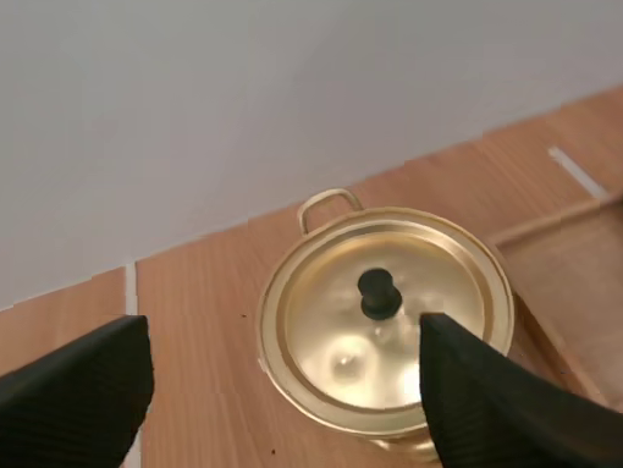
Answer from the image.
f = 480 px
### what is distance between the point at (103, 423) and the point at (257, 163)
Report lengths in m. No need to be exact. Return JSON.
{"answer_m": 0.38}

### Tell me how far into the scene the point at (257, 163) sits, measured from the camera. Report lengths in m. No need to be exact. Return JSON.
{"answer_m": 0.46}

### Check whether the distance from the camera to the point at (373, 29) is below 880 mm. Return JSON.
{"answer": true}

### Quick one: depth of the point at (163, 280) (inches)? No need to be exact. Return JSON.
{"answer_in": 18}

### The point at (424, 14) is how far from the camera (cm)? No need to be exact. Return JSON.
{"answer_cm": 40}

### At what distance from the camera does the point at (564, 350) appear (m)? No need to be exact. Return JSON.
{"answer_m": 0.30}

